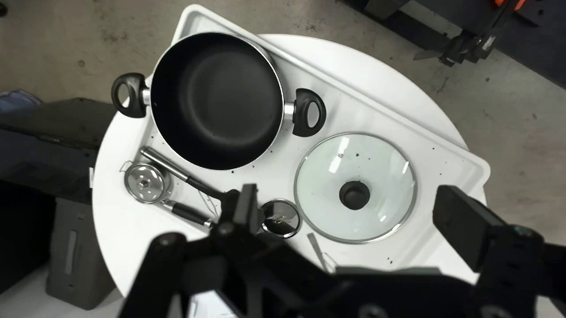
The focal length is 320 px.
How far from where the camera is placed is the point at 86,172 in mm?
1121

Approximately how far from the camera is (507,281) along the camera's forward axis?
86 millimetres

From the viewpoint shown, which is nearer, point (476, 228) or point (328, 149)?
point (476, 228)

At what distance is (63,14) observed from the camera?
1.475 m

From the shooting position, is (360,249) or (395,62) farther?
(395,62)

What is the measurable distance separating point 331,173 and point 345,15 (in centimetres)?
85.4

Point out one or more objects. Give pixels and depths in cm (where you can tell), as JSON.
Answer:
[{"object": "glass lid", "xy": [355, 190]}, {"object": "black pot", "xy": [217, 102], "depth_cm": 68.1}, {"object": "tray", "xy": [353, 115], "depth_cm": 64.4}]

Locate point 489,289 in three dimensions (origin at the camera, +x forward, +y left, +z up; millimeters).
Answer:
(82, -52, -33)

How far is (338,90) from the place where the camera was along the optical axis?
63.2 centimetres

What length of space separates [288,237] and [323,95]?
0.334 m

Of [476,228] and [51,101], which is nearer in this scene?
[476,228]

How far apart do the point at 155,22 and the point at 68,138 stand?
2.048 ft

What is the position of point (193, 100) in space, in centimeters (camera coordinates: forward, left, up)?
(68.4, 19.0, 12.5)

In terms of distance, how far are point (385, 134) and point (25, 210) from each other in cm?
141.0

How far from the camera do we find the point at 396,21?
1178 millimetres

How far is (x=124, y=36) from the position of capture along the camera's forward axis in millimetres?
1451

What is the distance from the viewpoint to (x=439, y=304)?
8.5 centimetres

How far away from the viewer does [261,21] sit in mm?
1332
